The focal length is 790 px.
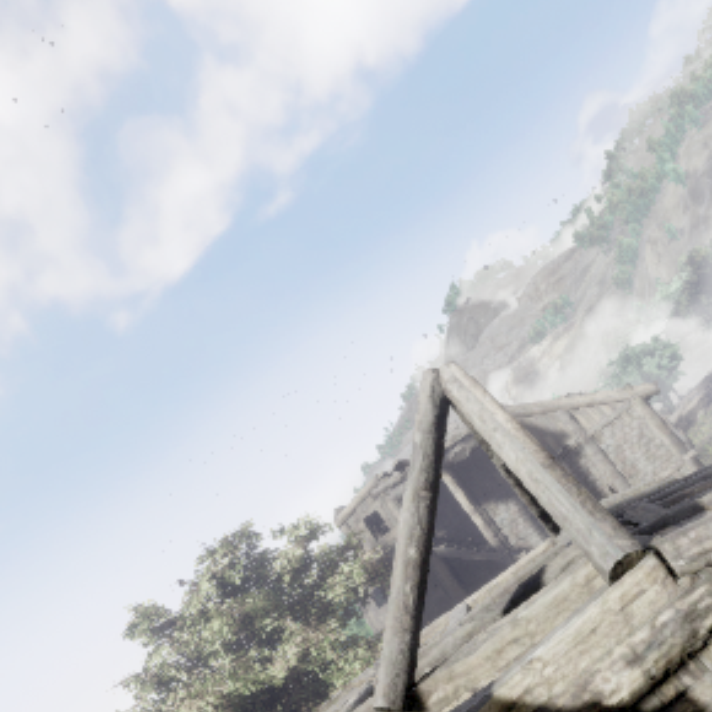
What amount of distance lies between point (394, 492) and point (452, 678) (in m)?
20.3

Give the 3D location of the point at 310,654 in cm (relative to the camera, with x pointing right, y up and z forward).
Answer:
(-131, -872, 2168)

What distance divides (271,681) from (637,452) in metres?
16.3

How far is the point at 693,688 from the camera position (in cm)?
598

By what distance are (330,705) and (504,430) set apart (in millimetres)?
9082

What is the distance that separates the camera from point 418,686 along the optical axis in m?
8.84

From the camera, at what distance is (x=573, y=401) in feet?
98.8

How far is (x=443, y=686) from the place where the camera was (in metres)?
8.79

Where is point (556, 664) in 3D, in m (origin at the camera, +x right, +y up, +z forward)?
(1.71, -2.65, 6.34)

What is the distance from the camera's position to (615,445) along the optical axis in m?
29.5

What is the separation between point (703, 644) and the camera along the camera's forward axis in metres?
6.10

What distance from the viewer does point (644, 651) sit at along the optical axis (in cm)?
613

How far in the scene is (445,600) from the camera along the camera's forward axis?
28.2 meters

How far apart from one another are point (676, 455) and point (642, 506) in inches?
818

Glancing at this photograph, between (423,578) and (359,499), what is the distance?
20.2 metres

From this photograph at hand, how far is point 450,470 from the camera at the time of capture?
101 ft

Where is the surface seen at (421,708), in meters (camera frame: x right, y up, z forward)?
(0.78, -4.22, 8.79)

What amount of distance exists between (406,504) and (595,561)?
378 centimetres
